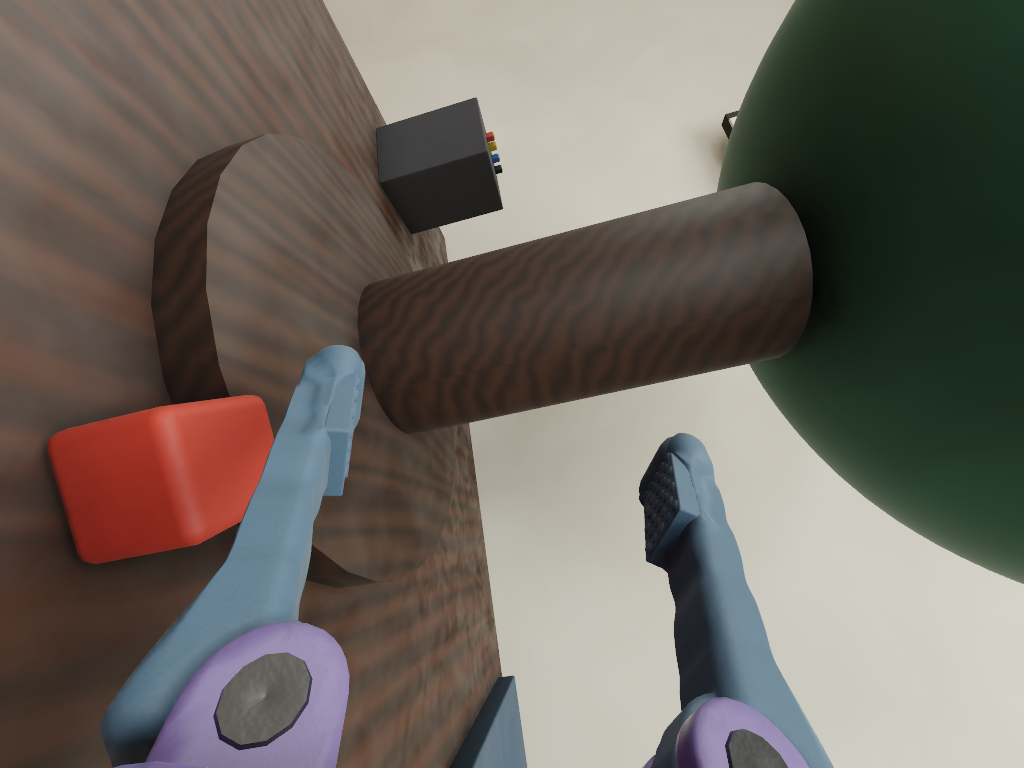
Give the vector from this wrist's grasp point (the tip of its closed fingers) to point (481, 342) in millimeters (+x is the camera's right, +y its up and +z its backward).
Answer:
(-19, 39, -100)

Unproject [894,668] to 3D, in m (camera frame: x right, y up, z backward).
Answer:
(0.633, -0.471, -0.643)

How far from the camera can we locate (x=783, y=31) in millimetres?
273

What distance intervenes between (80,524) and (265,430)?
0.170ft

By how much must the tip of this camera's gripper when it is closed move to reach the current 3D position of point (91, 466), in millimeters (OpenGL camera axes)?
(-120, -9, 24)

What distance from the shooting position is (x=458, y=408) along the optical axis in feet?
0.852

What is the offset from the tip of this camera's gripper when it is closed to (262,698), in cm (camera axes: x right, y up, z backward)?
(-2.9, -2.2, 9.1)

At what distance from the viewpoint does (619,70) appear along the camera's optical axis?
1179 millimetres

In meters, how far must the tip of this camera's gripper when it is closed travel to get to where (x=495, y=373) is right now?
0.109

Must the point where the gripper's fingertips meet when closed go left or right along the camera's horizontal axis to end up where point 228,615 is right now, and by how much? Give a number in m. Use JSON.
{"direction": "left", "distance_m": 0.039}

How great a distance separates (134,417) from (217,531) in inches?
1.58

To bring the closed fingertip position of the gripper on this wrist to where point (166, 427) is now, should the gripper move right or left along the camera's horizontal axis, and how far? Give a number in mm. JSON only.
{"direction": "left", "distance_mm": 98}

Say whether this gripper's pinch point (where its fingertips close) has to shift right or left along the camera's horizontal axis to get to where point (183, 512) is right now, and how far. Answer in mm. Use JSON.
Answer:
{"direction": "left", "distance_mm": 93}

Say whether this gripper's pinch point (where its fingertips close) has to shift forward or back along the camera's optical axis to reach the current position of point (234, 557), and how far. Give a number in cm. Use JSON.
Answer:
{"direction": "back", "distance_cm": 7.5}

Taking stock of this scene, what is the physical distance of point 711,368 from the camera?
0.844ft

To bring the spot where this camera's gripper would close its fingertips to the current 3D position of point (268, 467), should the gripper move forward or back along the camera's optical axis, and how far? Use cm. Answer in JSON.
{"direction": "back", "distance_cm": 5.7}

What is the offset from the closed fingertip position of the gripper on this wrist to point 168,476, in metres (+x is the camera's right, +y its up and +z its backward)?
(-0.097, -0.012, 0.026)

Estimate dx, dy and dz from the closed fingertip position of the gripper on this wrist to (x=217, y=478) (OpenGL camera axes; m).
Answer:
(-0.091, -0.015, 0.015)

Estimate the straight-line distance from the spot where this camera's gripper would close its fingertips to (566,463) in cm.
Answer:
73.4

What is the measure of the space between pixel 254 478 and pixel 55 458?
49mm
